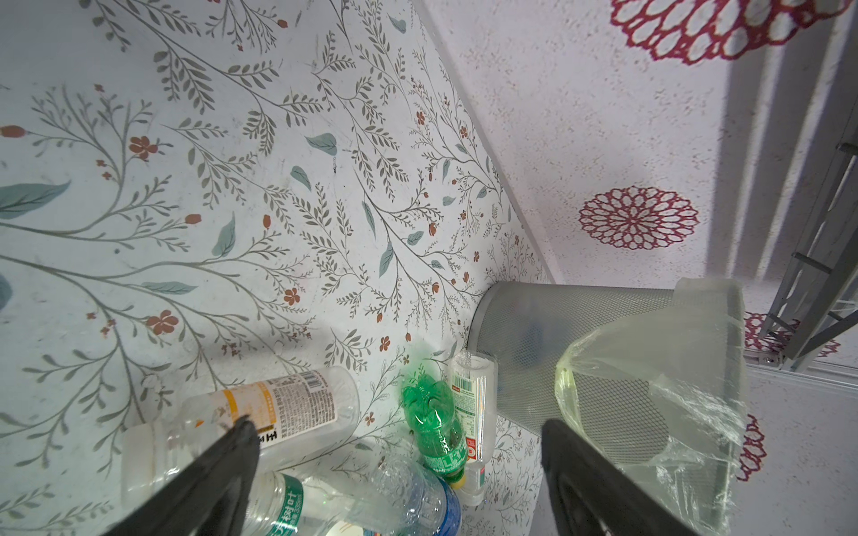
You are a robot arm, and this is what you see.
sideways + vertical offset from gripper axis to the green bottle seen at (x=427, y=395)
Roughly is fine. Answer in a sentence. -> It's 0.03 metres right and 0.19 metres down.
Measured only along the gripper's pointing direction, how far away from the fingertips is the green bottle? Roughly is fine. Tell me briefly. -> 0.19 metres forward.
